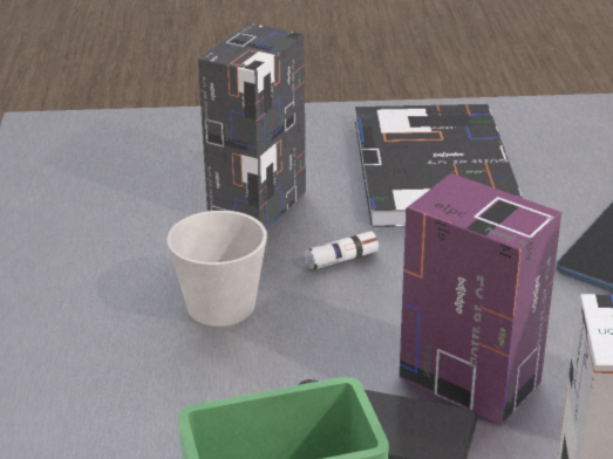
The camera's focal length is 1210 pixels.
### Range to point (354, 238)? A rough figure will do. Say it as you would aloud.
one hundred seventeen centimetres

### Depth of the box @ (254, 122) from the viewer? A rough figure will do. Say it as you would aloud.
one hundred fourteen centimetres

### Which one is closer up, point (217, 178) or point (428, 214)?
point (428, 214)

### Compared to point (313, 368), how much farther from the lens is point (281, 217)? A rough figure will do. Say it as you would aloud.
twenty-one centimetres

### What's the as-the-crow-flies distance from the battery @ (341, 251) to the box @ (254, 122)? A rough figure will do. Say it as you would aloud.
fifteen centimetres

